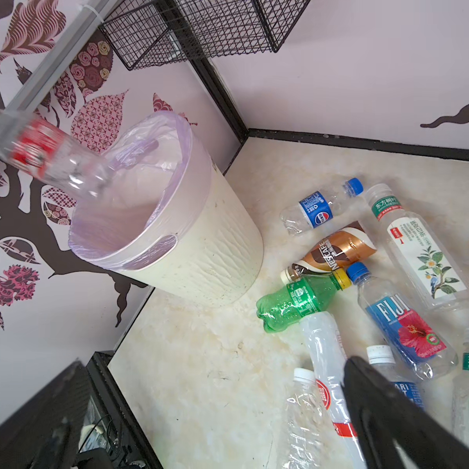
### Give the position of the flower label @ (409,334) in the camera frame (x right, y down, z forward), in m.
[0.255, 0.137, 0.343]

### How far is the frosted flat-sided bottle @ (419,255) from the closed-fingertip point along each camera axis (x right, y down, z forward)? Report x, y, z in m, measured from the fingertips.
[0.289, -0.008, 0.274]

